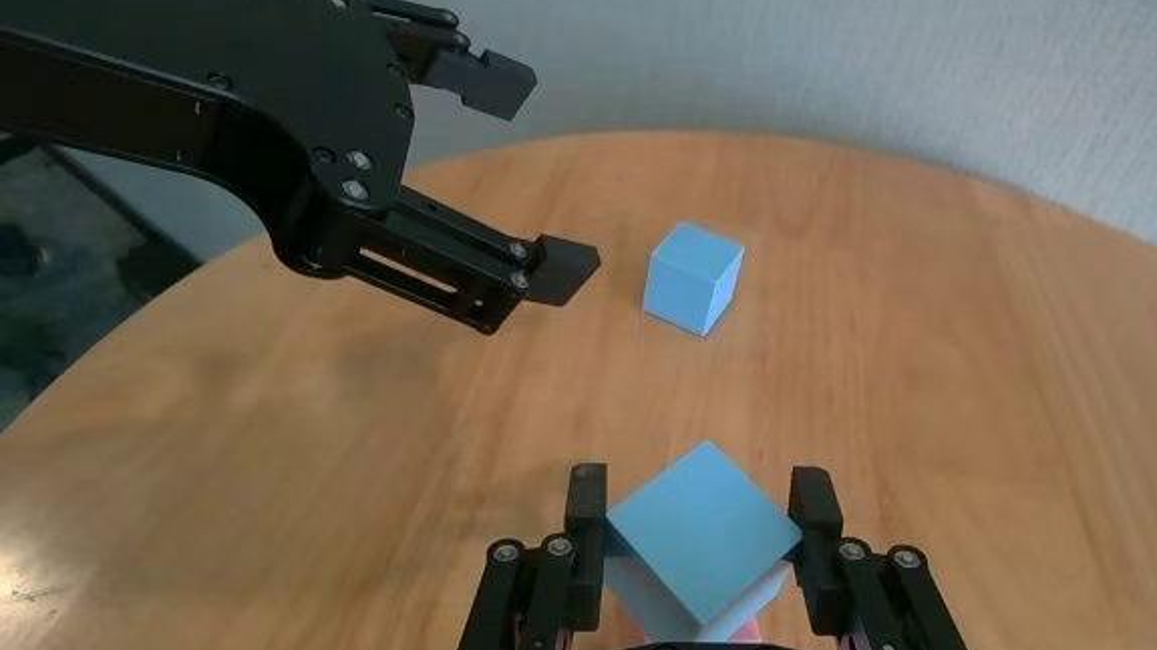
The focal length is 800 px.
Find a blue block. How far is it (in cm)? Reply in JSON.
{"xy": [695, 266], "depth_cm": 32.1}
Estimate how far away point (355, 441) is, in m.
0.269
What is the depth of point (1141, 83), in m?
0.416
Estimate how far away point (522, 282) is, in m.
0.191
